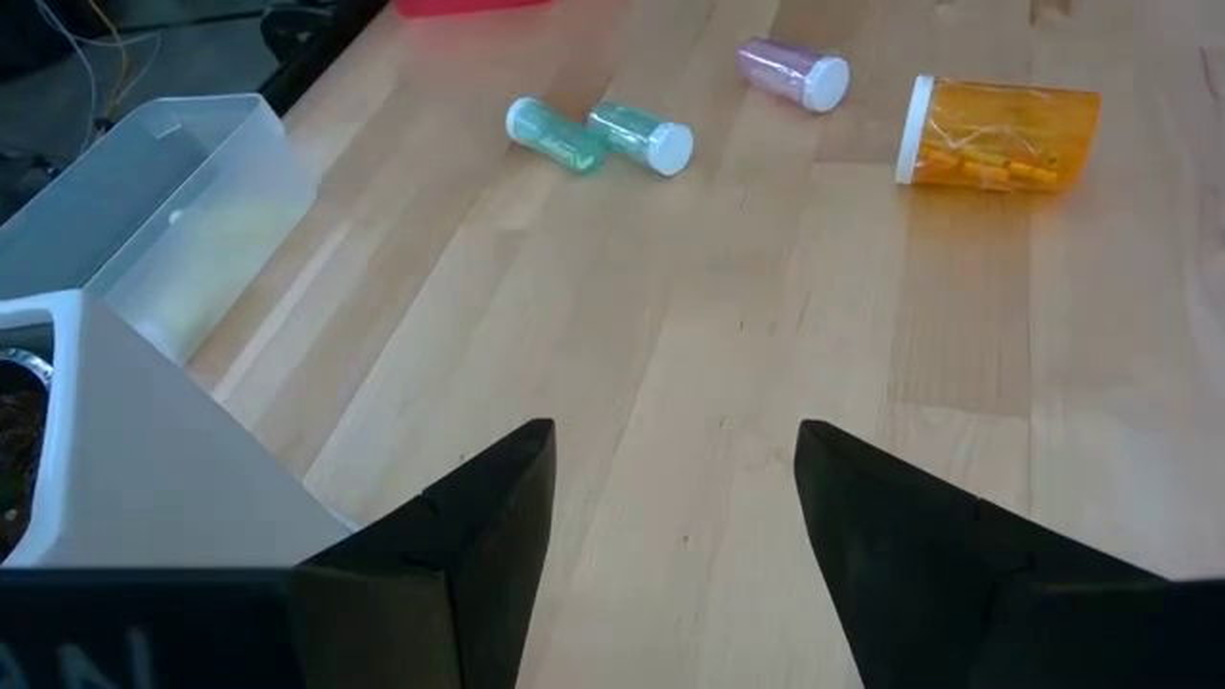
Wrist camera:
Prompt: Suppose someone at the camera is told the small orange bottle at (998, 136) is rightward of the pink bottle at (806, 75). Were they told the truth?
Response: yes

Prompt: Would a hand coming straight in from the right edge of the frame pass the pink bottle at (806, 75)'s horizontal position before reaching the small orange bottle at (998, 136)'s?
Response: no

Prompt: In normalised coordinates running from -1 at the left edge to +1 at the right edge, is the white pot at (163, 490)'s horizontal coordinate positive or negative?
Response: negative

